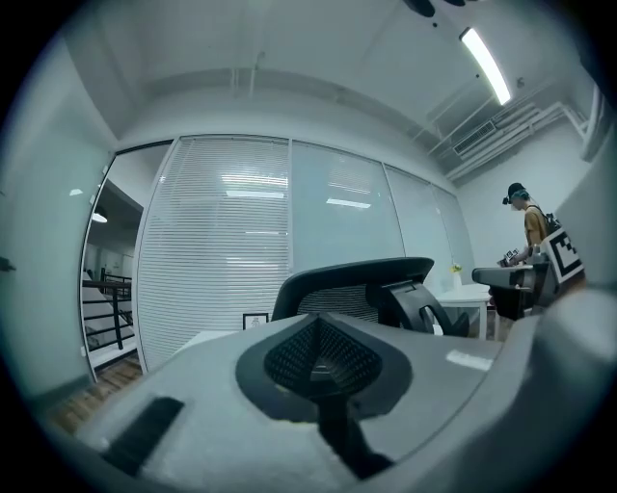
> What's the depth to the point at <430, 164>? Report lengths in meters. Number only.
1.95
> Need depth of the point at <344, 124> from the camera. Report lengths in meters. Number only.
1.45
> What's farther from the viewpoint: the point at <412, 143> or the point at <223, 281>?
point at <412, 143>
